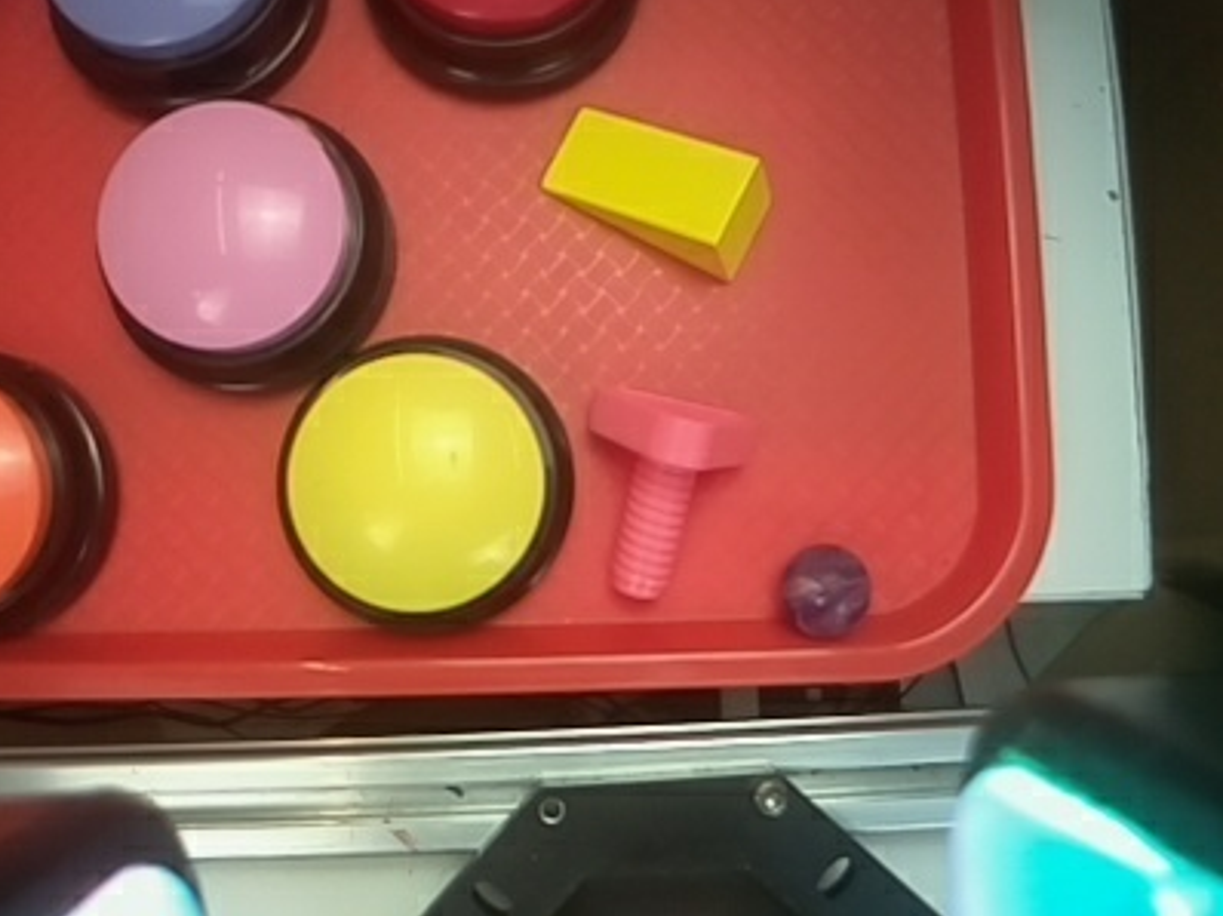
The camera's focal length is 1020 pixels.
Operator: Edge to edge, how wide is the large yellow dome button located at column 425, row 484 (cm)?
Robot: 8.1 cm.
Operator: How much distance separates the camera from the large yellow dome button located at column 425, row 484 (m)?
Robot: 0.276 m.
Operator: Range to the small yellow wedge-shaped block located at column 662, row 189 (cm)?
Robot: 29.4 cm.
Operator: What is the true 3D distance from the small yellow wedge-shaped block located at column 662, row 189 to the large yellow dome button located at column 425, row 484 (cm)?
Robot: 10.9 cm.
